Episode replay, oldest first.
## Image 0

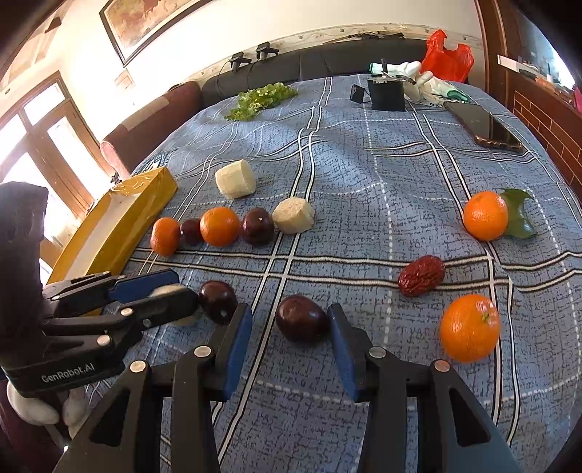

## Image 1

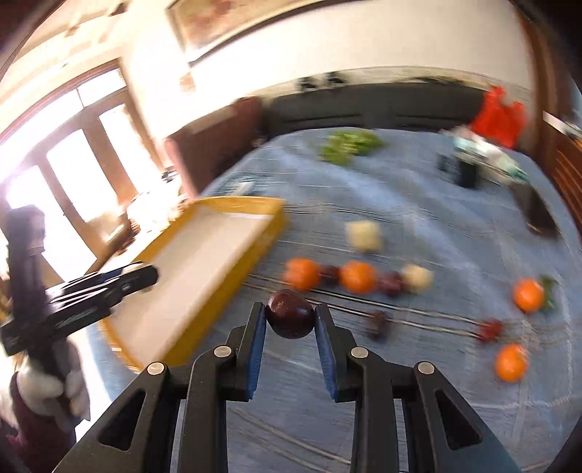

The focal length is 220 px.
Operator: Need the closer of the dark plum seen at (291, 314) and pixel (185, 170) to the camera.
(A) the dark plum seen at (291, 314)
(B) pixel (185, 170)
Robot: A
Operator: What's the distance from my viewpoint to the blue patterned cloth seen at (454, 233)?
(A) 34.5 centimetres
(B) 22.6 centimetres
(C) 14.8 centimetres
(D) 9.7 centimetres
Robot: B
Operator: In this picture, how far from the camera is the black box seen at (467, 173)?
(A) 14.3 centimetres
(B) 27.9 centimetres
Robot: B
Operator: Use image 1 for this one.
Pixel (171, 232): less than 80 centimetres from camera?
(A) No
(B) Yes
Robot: B
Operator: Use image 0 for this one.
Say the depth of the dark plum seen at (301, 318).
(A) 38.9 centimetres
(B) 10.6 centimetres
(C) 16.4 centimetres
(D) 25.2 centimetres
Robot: B
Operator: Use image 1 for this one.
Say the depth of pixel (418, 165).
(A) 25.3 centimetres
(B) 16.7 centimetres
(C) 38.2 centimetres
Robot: C
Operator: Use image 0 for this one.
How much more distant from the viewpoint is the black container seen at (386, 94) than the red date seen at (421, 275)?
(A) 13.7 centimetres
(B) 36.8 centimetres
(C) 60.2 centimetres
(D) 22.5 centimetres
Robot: A
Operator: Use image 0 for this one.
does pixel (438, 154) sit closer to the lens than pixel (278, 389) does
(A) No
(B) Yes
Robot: A
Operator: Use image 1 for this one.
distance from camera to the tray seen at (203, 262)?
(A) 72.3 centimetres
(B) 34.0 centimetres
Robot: B
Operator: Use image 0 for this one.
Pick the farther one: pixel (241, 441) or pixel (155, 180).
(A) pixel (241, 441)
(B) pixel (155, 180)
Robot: B
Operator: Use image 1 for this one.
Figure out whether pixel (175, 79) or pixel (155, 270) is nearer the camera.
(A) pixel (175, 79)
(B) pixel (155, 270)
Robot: B
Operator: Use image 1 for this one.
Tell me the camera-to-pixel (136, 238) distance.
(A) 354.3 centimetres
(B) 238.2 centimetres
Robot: B
